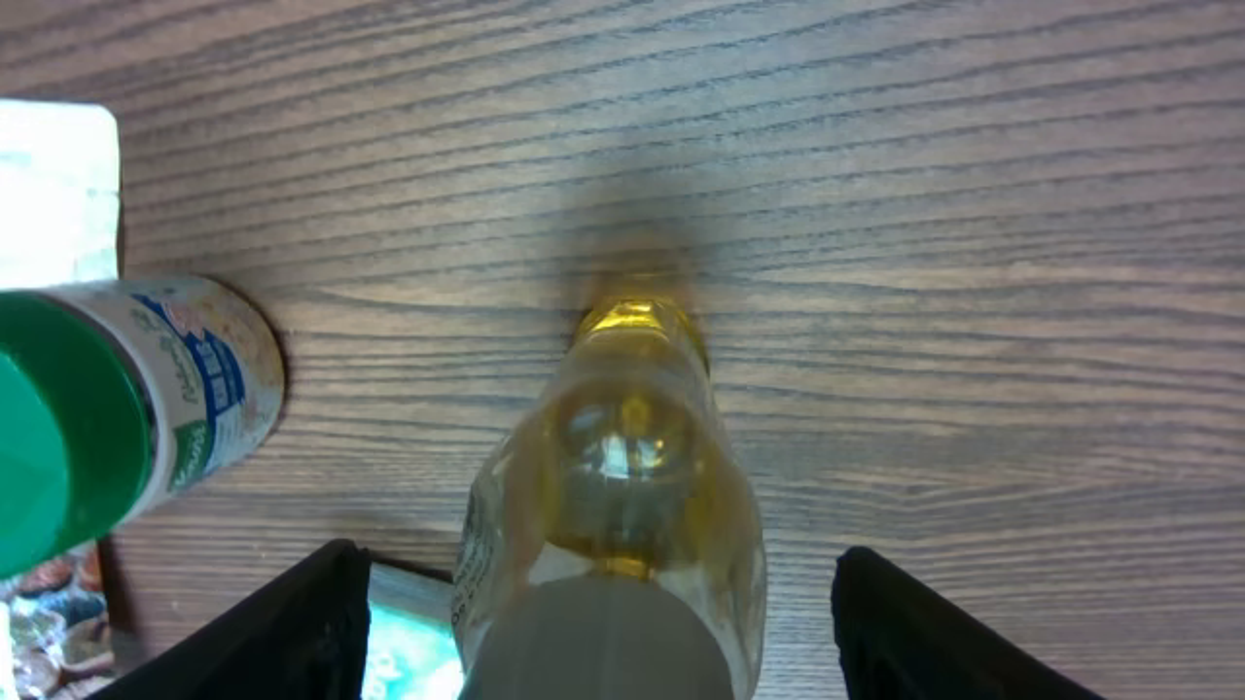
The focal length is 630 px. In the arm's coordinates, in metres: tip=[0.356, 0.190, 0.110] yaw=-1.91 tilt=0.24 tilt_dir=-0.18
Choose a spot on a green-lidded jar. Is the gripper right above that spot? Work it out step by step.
Green-lidded jar: at (141, 360)
Where the gripper would land: (632, 385)
Gap right in the picture ~ -0.123 m
Gap up in the picture ~ 0.018 m
Picture right, in the arm's axes = (cos(yaw), sin(yaw)) = (cos(-1.91), sin(-1.91)) = (-0.333, -0.943)
Picture up, in the arm's axes = (-sin(yaw), cos(yaw)) = (0.943, -0.333)
Move = gap right * picture right + gap up * picture up = -0.123 * (-0.333, -0.943) + 0.018 * (0.943, -0.333) = (0.058, 0.110) m
Goal = tip + move = (0.356, 0.190) + (0.058, 0.110) = (0.414, 0.300) m
Length of the move = sqrt(0.058**2 + 0.110**2) = 0.124 m
Lined up (within 0.02 m)? 0.124 >= 0.02, so no
